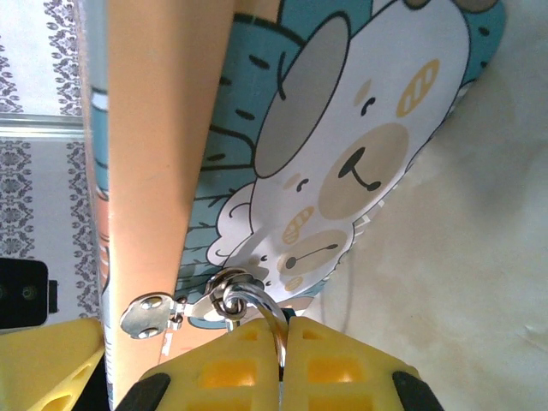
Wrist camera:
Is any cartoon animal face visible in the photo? Yes, there is.
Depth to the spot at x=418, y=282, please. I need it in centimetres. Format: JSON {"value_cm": 8.7}
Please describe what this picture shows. Yellow gripper jaws are positioned at a metal ring beside a silver latch, next to an orange-edged surface decorated with cartoon animal faces.
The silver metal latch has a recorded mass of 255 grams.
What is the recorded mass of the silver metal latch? The recorded mass of the latch is 255 grams.
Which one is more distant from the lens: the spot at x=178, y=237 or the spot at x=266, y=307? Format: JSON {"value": "spot at x=266, y=307"}
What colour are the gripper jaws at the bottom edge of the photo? The gripper jaws are yellow.
